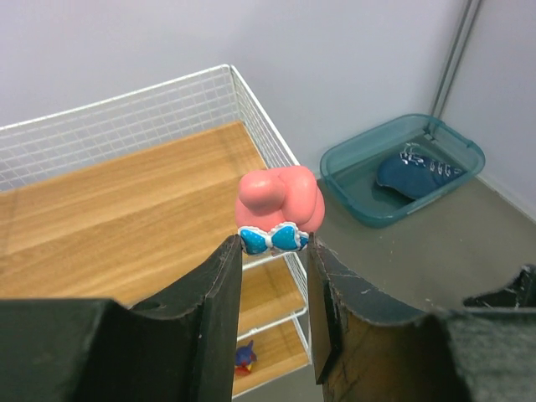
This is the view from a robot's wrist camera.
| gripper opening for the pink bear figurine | 4 cm. |
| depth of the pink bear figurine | 14 cm. |
